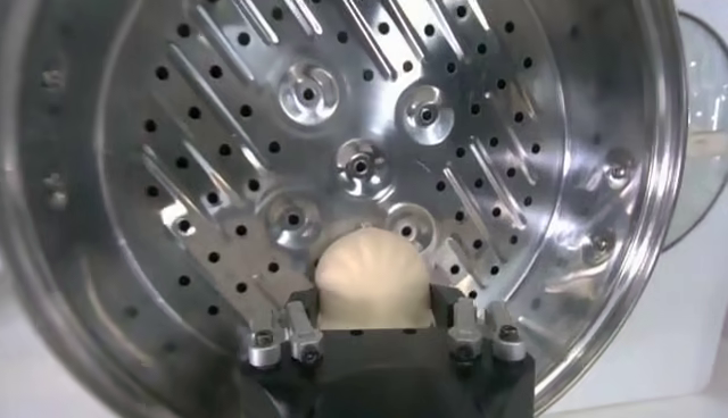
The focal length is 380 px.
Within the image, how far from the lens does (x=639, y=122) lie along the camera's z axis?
193 millimetres

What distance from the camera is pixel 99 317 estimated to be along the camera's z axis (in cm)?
16.8

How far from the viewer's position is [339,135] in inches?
8.70

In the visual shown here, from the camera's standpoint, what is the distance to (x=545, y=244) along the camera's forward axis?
10.23 inches

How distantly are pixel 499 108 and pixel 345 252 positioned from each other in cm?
13.6

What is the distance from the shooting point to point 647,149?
191 millimetres

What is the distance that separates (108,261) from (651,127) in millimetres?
282

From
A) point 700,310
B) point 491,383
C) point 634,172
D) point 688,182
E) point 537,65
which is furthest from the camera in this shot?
point 700,310

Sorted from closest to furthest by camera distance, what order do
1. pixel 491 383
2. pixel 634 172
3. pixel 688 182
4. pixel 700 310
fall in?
pixel 491 383 < pixel 634 172 < pixel 688 182 < pixel 700 310

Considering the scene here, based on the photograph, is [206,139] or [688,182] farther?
[688,182]

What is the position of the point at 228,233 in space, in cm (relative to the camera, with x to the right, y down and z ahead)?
(-8.1, 1.0, 21.9)

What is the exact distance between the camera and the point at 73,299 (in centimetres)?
15.7

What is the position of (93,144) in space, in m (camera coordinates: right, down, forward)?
(-0.134, -0.035, 0.182)

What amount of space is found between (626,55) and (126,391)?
0.281 m

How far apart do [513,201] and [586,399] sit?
41.2cm

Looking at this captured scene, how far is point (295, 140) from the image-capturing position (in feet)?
0.708

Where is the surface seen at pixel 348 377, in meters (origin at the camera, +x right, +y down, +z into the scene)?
(-0.007, 0.060, 0.139)

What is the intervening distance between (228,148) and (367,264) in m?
0.107

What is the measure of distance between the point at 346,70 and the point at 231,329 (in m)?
0.174

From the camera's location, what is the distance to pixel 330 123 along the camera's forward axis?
21.8 cm

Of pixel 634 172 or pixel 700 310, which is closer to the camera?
pixel 634 172

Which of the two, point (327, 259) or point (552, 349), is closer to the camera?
point (552, 349)

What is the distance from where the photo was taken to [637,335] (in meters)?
0.501
